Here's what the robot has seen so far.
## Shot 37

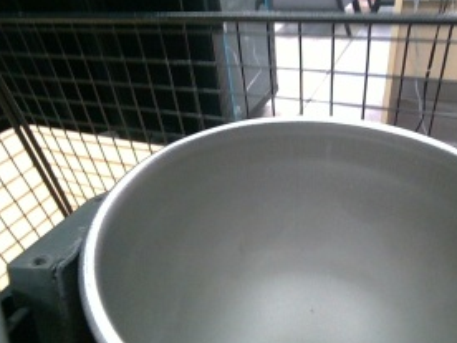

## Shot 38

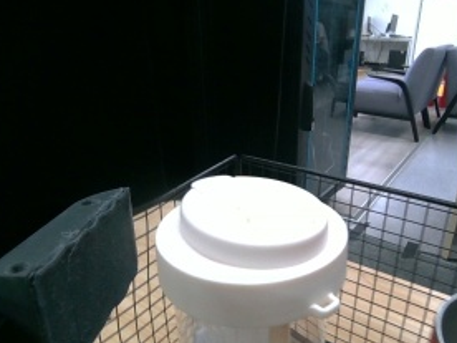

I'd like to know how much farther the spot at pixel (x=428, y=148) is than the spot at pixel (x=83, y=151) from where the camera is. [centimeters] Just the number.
148.0
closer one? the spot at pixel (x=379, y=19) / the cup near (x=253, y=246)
cup near (x=253, y=246)
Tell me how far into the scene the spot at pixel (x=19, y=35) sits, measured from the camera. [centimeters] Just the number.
99.6
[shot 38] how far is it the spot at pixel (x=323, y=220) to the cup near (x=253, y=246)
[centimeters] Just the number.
3.3
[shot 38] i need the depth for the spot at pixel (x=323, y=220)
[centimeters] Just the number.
14.4
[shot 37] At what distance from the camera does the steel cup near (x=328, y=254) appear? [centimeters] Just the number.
11.4
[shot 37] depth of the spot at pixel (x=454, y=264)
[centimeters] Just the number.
8.2
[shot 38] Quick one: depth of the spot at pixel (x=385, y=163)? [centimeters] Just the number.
242.9
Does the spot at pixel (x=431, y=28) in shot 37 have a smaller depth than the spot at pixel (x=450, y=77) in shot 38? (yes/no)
yes
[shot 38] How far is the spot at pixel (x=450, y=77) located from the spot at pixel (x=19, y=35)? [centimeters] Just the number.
324.1
